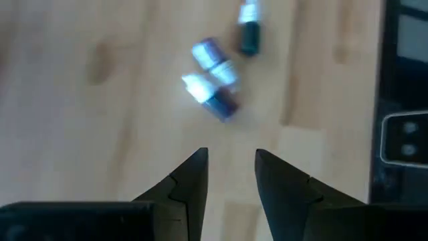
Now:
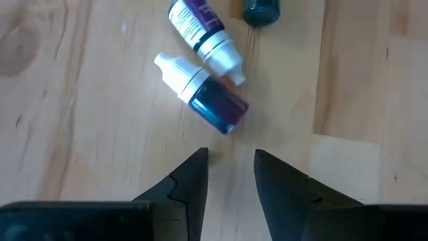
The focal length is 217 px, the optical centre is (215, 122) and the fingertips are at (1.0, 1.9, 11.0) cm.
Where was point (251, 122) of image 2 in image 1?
[241, 117]
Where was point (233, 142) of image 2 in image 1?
[229, 130]
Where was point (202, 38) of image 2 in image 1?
[214, 65]
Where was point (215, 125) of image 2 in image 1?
[218, 118]
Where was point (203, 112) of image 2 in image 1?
[212, 109]
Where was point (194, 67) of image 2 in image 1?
[208, 83]
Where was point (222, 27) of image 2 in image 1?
[226, 59]
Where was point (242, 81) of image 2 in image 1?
[236, 91]
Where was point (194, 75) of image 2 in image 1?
[208, 87]
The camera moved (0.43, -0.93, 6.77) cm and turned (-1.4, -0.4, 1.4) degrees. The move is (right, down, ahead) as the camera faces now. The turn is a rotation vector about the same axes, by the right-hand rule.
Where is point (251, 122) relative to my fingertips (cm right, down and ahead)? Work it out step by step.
In image 1: (241, 117)
Lens distortion: small
With the camera's turn undone = (241, 117) rotated by (1.4, 0.4, -1.4) degrees = (242, 111)
Parallax in y = 111 − 122 = -11 px
Pixels from centre = 111 − 122 = -11 px
Depth = (focal length × move down − pixels from centre × move ahead) / parallax = (217 × (-0.93) − (-11) × 6.77) / (-11) = (-201.81 − (-74.47)) / (-11) = -127.34 / (-11) = 11.6 cm
Right of the camera = (x − centre x) × depth / focal length = (251 − 215) × 11.6 / 217 = 1.9 cm
Down from the camera = (y − centre y) × depth / focal length = (122 − 122) × 11.6 / 217 = 0.0 cm
From the fingertips = (right, down, depth) − fingertips = (1.9, 0.0, 11.6) − (1.0, 1.9, 11.0) = (0.9, -1.9, 0.6) cm
If I closed now, would that point be between the fingertips? maybe
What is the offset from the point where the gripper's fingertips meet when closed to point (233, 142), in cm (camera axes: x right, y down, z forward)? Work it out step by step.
In image 1: (229, 130)
Lens distortion: small
With the camera's turn undone = (229, 130) rotated by (1.4, 0.4, -1.4) degrees = (231, 124)
Parallax in y = 124 − 142 = -18 px
Pixels from centre = 124 − 122 = 2 px
Depth = (focal length × move down − pixels from centre × move ahead) / parallax = (217 × (-0.93) − 2 × 6.77) / (-18) = (-201.81 − 13.54) / (-18) = -215.35 / (-18) = 12.0 cm
Right of the camera = (x − centre x) × depth / focal length = (233 − 215) × 12.0 / 217 = 1.0 cm
Down from the camera = (y − centre y) × depth / focal length = (142 − 122) × 12.0 / 217 = 1.1 cm
From the fingertips = (right, down, depth) − fingertips = (1.0, 1.1, 12.0) − (1.0, 1.9, 11.0) = (0.0, -0.8, 1.0) cm
If I closed now, would that point be between the fingertips? maybe
